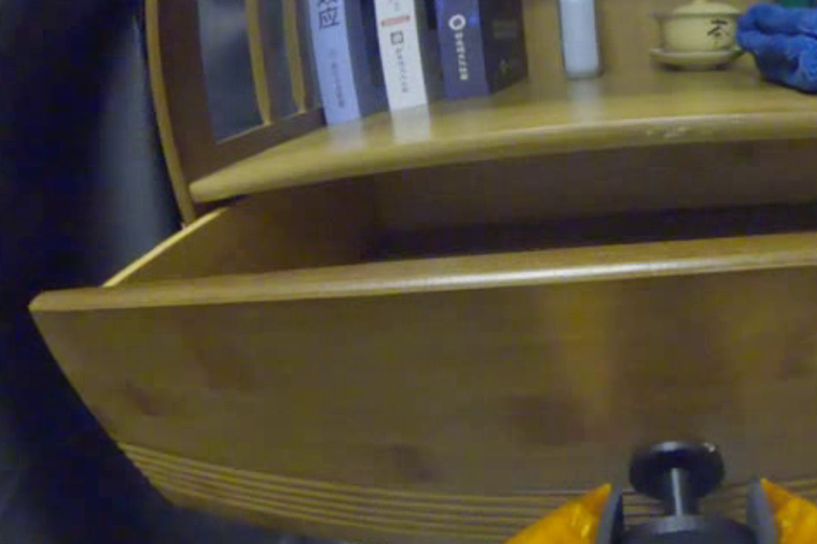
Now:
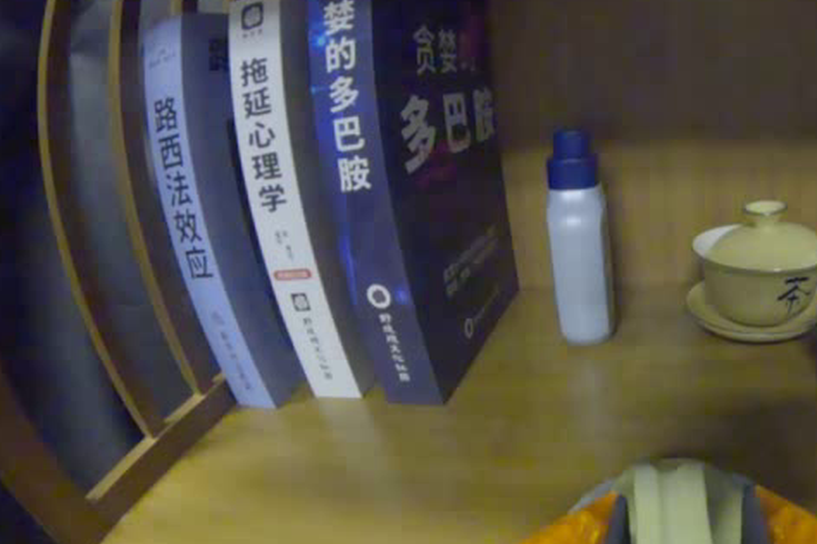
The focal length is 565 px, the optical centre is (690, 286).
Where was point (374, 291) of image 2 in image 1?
[455, 19]
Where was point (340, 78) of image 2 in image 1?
out of view
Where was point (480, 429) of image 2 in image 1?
[515, 96]
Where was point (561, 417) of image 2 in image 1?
[568, 90]
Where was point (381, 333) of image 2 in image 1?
[454, 46]
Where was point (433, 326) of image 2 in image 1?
[487, 47]
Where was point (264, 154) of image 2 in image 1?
out of view
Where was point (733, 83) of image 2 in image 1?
out of view
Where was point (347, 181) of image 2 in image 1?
out of view
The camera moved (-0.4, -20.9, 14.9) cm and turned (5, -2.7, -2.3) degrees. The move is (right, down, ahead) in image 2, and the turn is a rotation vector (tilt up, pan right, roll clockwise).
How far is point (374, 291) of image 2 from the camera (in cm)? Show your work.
Match in image 1: (455, 19)
Lens distortion: too large to triangulate
Estimated depth ≈ 23.7 cm
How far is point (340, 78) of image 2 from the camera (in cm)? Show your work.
Match in image 1: out of view, so can't triangulate
Estimated depth ≈ 19.3 cm
